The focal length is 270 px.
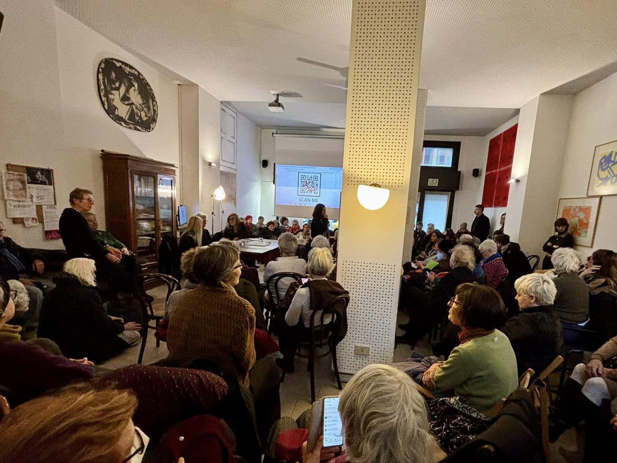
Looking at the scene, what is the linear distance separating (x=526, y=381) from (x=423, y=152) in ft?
26.9

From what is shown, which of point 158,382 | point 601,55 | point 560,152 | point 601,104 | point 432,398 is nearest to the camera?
point 158,382

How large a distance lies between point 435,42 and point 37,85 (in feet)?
14.9

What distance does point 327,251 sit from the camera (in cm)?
218

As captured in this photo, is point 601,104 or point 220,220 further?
point 220,220

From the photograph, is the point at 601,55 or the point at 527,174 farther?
the point at 527,174

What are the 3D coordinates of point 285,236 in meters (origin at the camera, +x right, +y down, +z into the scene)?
(-0.21, 0.05, 2.80)

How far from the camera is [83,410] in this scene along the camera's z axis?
20.7 inches

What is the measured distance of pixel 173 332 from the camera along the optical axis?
134cm

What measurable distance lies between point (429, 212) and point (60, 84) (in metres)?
8.62

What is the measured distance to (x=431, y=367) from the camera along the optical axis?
4.57 feet

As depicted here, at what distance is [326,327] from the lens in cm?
216

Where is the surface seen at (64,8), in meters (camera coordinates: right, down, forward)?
(-2.75, -2.56, 3.41)

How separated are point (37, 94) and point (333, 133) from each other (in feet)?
21.6

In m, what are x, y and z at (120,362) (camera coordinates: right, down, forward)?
(-1.63, 1.16, 2.59)

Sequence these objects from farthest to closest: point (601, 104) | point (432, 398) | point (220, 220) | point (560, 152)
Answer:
point (220, 220) → point (560, 152) → point (601, 104) → point (432, 398)

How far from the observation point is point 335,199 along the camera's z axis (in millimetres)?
8114

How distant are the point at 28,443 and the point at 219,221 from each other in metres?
6.58

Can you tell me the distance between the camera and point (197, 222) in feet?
13.5

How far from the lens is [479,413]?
984mm

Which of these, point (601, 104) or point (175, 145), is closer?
point (601, 104)

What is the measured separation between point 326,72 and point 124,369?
4.53 meters

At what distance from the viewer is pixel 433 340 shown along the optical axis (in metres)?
2.99
